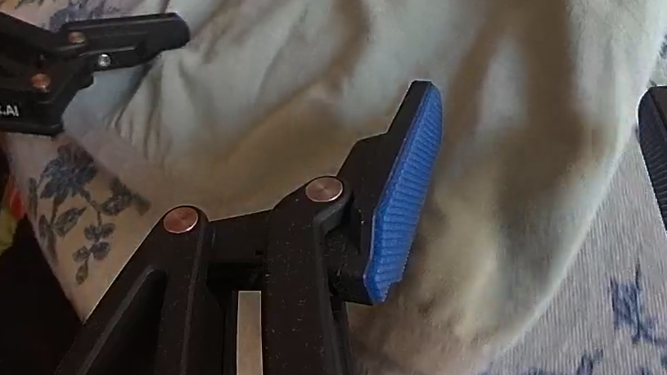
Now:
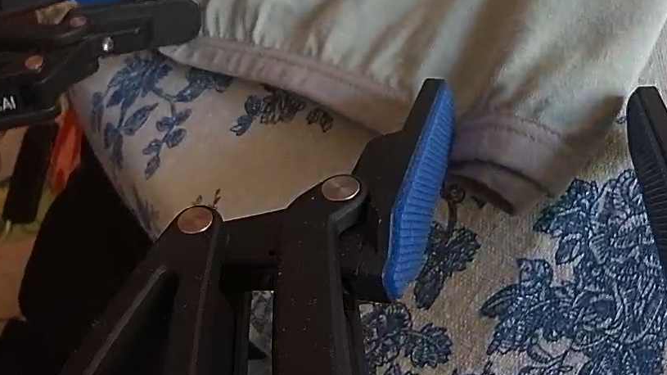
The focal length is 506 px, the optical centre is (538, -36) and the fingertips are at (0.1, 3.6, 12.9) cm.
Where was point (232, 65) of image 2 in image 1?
[149, 189]
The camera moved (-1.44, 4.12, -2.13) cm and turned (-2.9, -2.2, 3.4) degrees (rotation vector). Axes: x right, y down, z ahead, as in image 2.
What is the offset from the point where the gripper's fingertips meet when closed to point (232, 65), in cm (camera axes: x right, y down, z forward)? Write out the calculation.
Same point in image 1: (149, 189)
Lens distortion: too large to triangulate
Depth ~ 14.3 cm
Right of the camera ~ -10.2 cm
Down from the camera ~ 3.4 cm
Offset = (right, down, depth) - fingertips = (-10.2, 3.4, 14.3) - (0.1, 3.6, 12.9) = (-10.3, -0.2, 1.4) cm
Would closing now pinch that exact spot? no
